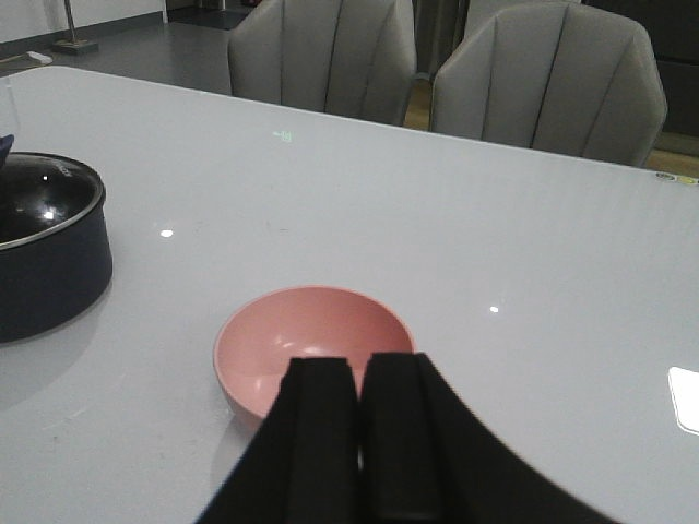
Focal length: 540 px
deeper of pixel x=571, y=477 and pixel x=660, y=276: Pixel x=660, y=276
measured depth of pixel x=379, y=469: 8 centimeters
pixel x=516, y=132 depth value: 125 centimeters
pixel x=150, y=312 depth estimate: 46 centimeters
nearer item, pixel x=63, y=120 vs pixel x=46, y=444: Pixel x=46, y=444
